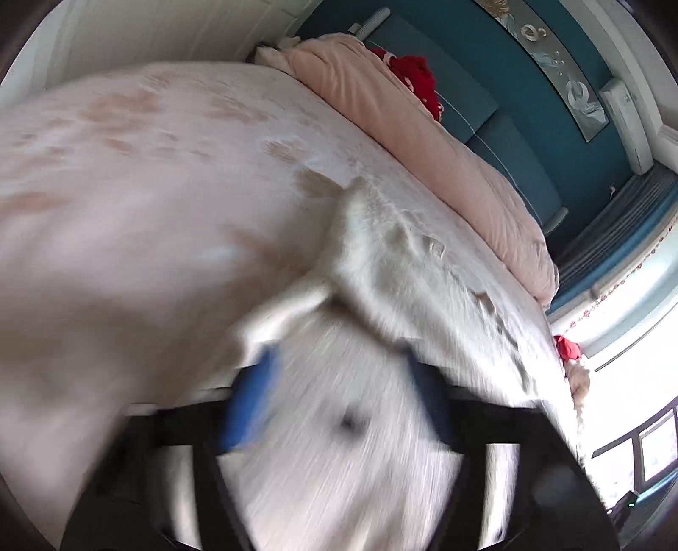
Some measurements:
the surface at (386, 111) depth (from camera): 596 mm
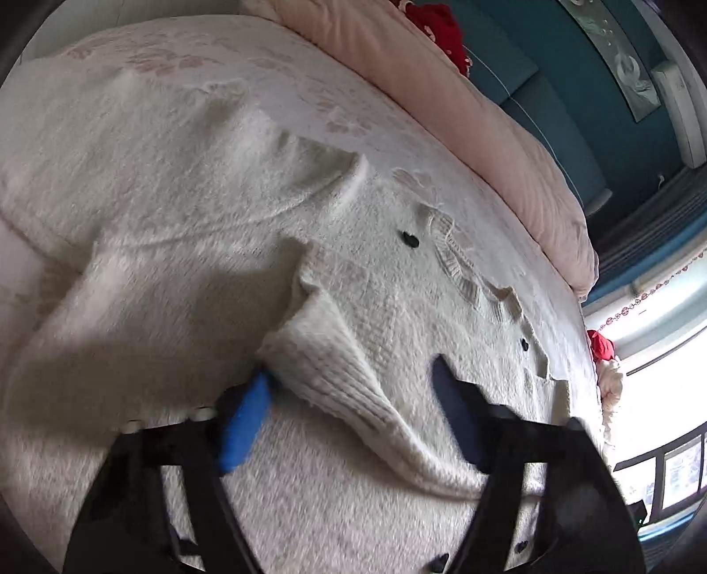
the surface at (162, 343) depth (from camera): 89 mm
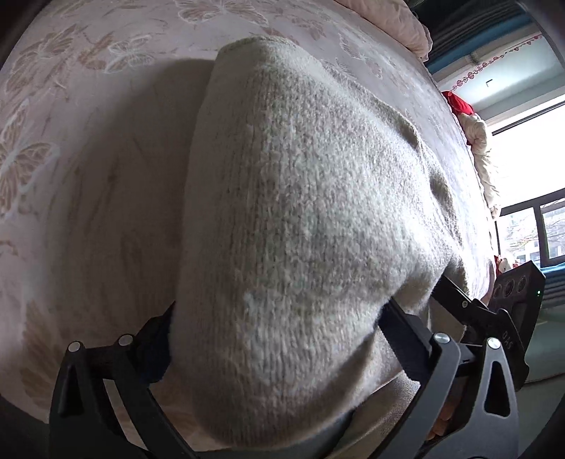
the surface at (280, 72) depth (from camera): 86 mm
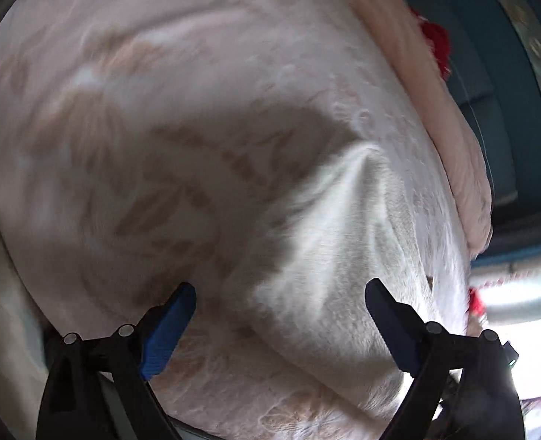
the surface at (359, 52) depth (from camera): 351 mm
